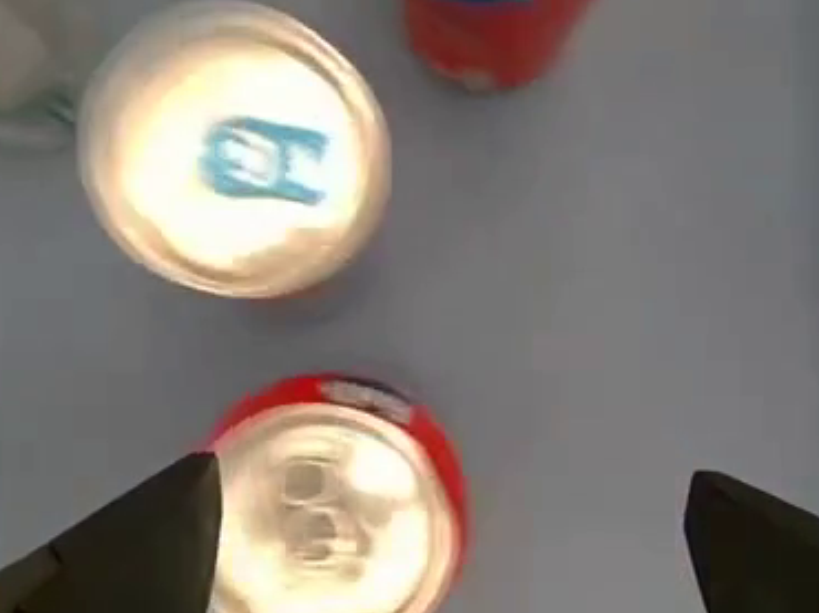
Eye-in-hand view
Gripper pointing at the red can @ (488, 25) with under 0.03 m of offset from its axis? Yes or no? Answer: No
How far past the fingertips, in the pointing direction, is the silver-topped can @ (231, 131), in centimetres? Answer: Roughly 4.7 cm
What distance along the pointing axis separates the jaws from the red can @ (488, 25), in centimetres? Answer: Roughly 14.1 cm
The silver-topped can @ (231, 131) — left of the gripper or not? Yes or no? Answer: Yes
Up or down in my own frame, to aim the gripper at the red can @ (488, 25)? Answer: Up
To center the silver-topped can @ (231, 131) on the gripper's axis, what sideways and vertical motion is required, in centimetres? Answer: 4.2 cm to the left, 5.3 cm up
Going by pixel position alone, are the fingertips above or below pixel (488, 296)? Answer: Below
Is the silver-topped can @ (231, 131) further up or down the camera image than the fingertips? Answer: Up
